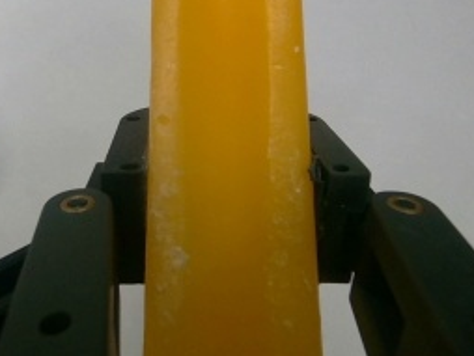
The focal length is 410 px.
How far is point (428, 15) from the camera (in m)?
0.249
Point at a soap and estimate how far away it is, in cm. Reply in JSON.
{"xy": [232, 276], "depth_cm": 7.5}
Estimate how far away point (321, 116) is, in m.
0.229
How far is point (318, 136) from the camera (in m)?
0.094
